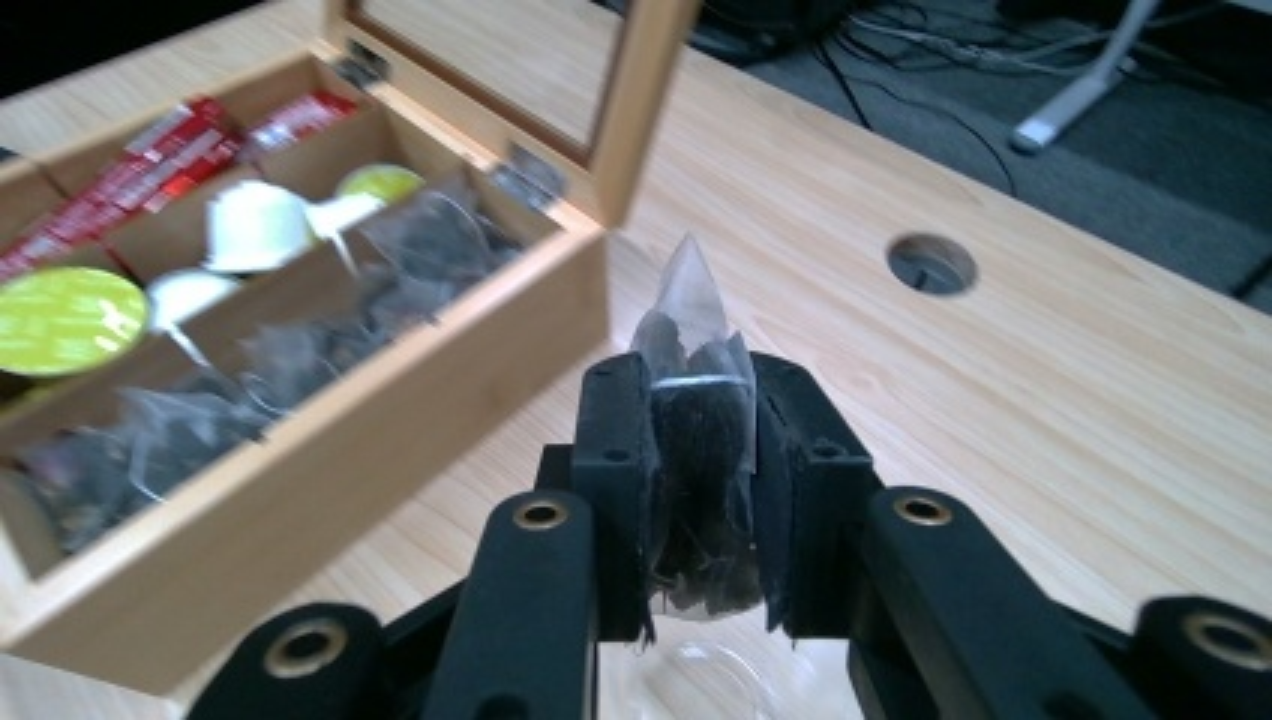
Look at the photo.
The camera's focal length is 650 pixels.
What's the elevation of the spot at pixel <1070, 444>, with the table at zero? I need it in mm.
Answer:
0 mm
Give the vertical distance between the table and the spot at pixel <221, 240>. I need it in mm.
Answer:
64 mm
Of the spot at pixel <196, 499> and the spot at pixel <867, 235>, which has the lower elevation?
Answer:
the spot at pixel <867, 235>
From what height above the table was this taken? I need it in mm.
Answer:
260 mm
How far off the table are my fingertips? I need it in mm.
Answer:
166 mm
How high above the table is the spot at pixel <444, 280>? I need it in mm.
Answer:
58 mm
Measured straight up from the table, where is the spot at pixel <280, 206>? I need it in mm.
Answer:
70 mm
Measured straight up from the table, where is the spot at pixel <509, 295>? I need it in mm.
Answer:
72 mm
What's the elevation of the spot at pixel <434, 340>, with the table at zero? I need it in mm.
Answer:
74 mm
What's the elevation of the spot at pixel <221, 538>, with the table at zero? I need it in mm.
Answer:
55 mm
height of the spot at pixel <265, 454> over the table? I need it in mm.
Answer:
73 mm
